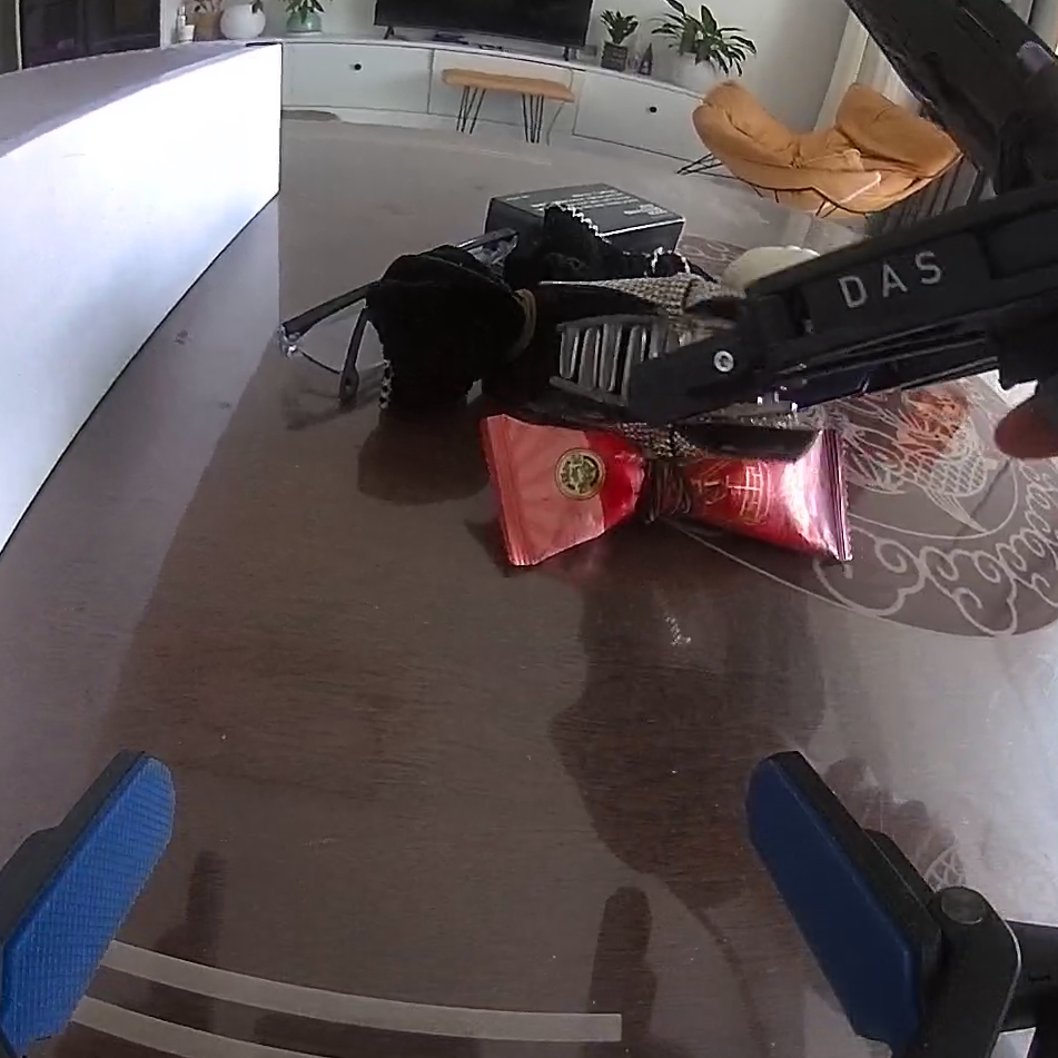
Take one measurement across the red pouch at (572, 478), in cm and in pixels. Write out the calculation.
Physical span ≈ 4.4 cm
Endpoints: (498, 494), (646, 463)
Apparent span = √((646 - 498)² + (494 - 463)²) = 151 px
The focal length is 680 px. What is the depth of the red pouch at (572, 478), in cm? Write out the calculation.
Depth = focal length × physical span / apparent span = 680 × 4.4 / 151 = 19.8 cm
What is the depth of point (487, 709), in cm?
15.3
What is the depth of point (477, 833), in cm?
13.2
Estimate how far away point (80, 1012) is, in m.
0.09
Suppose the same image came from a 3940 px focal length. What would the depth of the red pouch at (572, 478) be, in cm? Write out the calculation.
Depth = focal length × physical span / apparent span = 3940 × 4.4 / 151 = 114.8 cm
